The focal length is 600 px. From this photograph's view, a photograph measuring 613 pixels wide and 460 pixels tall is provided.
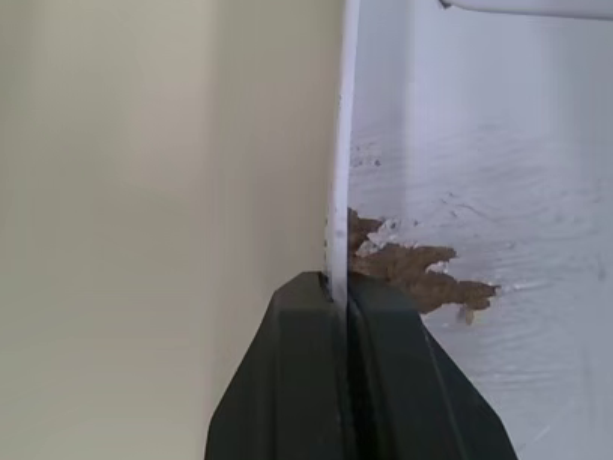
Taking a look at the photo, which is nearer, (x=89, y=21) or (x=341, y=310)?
(x=341, y=310)

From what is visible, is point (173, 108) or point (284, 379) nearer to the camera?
point (284, 379)

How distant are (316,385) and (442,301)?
6.0 centimetres

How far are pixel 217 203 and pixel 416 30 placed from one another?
0.181 ft

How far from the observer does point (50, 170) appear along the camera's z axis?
0.434ft

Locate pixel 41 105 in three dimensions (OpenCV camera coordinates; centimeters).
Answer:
(-6.1, -2.8, 13.3)

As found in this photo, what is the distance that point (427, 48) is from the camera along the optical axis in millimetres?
123

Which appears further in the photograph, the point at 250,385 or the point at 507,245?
the point at 507,245

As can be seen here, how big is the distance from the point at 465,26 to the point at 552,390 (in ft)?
0.250

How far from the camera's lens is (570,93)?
128mm

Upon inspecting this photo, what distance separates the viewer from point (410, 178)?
120mm

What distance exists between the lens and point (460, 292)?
0.120m

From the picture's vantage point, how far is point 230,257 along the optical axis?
129mm

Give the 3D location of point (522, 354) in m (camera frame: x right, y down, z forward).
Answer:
(0.044, 0.025, 0.121)

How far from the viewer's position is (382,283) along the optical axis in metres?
0.085

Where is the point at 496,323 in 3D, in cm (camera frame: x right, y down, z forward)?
(3.8, 1.9, 12.1)

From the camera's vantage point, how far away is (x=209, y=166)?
0.432 ft

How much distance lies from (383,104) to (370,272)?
3.4 cm

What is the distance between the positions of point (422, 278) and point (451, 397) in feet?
0.178

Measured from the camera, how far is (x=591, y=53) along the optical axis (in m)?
0.129
